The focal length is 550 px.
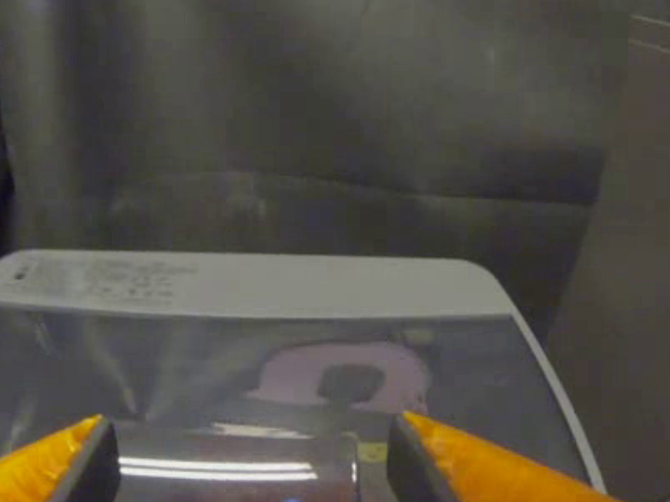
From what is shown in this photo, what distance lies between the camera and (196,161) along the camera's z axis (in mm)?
514

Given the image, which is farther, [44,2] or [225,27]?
[225,27]

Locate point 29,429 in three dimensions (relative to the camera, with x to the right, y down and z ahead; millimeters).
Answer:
(-145, 104, 226)

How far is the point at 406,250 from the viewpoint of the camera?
597mm

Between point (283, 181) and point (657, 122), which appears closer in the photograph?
point (657, 122)

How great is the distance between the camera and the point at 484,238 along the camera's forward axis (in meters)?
0.59

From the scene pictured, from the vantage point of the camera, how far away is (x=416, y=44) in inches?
18.48

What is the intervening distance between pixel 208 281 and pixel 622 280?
239mm

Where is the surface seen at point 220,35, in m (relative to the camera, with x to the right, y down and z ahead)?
(-0.100, -0.222, 0.452)

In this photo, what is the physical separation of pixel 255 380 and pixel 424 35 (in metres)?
0.38

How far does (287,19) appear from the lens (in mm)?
449

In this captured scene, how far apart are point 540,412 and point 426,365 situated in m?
0.07

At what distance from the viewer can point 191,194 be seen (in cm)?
53.1

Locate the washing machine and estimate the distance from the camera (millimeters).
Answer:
(253, 285), 318 millimeters

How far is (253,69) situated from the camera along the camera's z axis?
0.47 metres

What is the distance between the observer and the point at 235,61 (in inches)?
18.41

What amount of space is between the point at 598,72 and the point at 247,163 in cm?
37.6

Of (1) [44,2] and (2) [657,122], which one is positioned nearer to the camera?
(2) [657,122]
